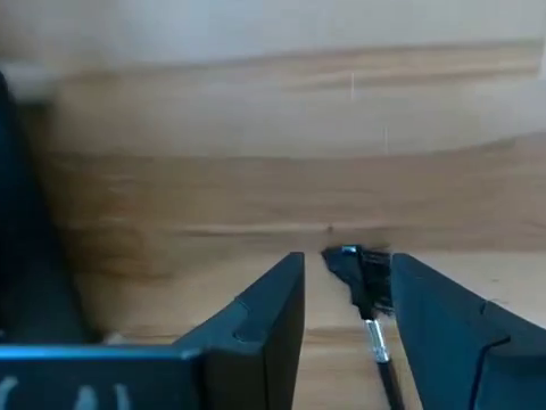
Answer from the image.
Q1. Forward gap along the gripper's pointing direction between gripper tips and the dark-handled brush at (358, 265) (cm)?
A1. 2 centimeters

